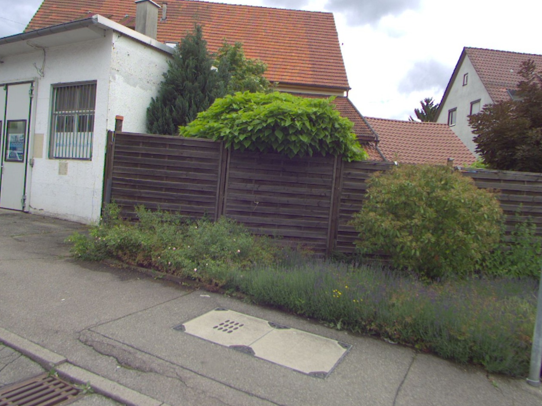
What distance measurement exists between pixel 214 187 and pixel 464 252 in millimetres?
3730

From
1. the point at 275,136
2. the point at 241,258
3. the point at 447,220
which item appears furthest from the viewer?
the point at 275,136

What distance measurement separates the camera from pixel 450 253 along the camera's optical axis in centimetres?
535

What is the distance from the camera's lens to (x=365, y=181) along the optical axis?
275 inches

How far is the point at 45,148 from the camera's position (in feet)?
33.5

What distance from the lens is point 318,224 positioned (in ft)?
22.9

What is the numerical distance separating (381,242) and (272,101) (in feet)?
9.57

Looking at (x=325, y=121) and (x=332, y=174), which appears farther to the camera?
(x=332, y=174)

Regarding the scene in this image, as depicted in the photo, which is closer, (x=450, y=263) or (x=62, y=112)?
(x=450, y=263)

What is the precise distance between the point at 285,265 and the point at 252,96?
9.65 ft

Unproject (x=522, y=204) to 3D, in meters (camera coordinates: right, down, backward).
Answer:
(4.22, 0.03, -7.35)

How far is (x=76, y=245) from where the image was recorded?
6.28 metres

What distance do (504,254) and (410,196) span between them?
3.00 metres

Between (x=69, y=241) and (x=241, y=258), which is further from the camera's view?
(x=69, y=241)

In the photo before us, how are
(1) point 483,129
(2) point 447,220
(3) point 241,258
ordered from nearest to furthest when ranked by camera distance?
(2) point 447,220 → (3) point 241,258 → (1) point 483,129

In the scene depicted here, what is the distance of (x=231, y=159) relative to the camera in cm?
682

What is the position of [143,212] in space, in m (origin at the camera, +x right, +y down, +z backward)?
(-1.94, 0.14, -6.33)

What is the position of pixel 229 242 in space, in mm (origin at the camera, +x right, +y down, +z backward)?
(-580, 528, -5911)

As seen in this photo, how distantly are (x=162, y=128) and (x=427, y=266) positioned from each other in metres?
6.76

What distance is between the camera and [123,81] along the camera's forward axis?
9576 millimetres

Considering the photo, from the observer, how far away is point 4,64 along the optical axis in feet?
36.6

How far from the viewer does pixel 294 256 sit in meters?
6.18

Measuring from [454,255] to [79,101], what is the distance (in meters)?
8.63
